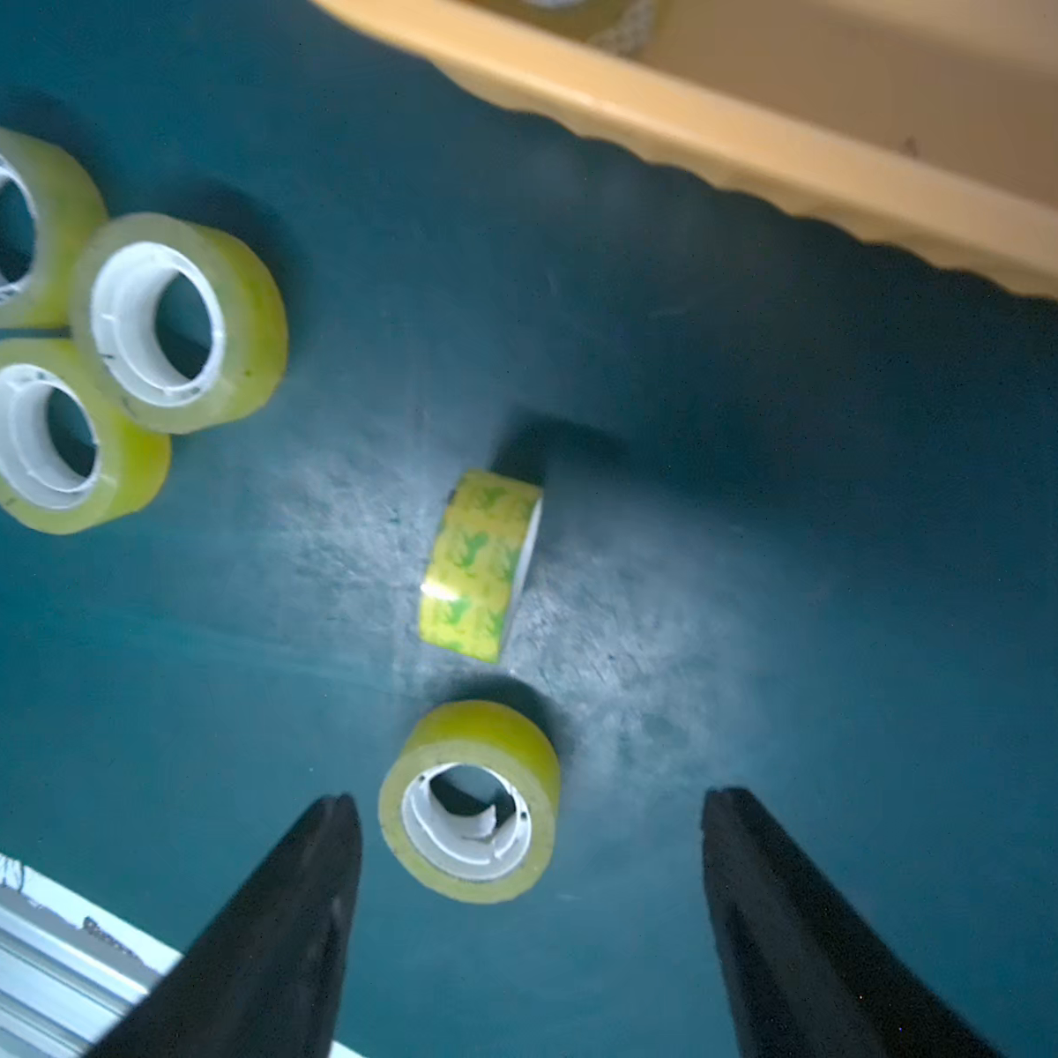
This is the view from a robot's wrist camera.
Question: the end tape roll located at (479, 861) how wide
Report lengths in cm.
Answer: 4.6cm

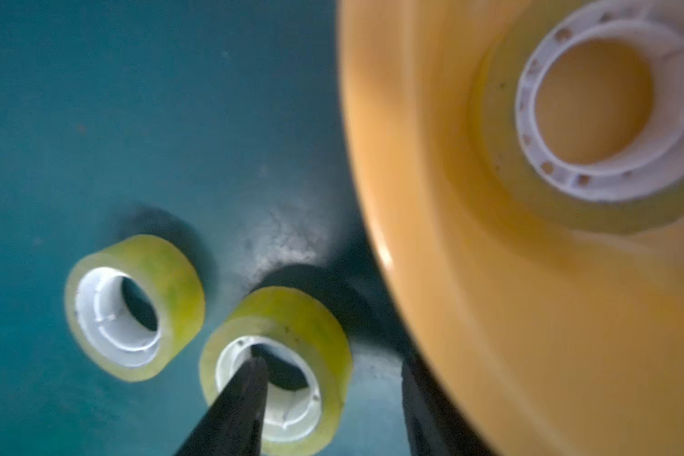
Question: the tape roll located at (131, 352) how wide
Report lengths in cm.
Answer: 5.0cm

